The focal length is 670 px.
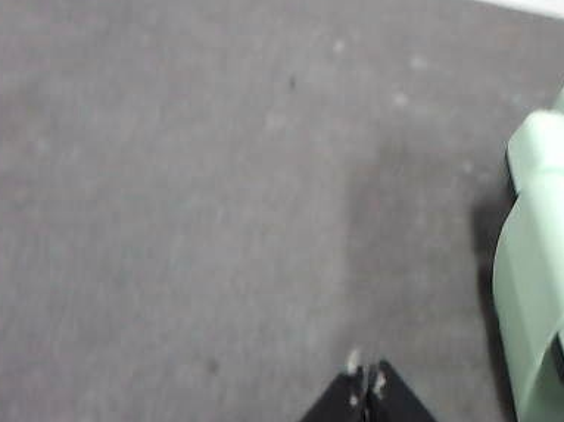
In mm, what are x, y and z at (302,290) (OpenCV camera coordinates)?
(9, 35, 296)

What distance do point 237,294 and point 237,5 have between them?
1.073 ft

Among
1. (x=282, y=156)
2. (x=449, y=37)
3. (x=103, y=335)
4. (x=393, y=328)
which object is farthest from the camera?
(x=449, y=37)

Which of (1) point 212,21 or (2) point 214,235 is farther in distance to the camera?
(1) point 212,21

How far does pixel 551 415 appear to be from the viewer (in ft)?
0.770

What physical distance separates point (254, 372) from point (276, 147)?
0.532 ft

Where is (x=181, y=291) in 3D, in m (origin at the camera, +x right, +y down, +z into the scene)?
(-0.041, 0.034, 0.285)

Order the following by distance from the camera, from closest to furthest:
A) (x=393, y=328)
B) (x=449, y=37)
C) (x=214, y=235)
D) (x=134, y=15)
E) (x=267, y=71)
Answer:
1. (x=393, y=328)
2. (x=214, y=235)
3. (x=267, y=71)
4. (x=134, y=15)
5. (x=449, y=37)

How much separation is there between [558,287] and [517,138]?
10.1cm

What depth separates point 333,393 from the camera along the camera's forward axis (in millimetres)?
105

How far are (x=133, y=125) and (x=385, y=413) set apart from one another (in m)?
0.310

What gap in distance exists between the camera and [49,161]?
0.344 metres

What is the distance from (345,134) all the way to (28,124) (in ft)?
0.570

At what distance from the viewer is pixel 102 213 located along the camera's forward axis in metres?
0.318

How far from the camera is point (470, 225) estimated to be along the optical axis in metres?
0.354

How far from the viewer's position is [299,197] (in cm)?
35.1

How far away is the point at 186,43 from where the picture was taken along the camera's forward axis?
0.475 metres

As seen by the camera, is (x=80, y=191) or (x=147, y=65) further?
(x=147, y=65)

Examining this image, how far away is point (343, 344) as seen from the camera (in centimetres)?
27.4

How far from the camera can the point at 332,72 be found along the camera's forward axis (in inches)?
18.81

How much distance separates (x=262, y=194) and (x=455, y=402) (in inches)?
5.78

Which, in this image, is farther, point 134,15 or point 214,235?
point 134,15

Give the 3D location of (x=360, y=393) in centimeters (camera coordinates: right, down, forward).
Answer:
(1.2, 2.9, 10.6)
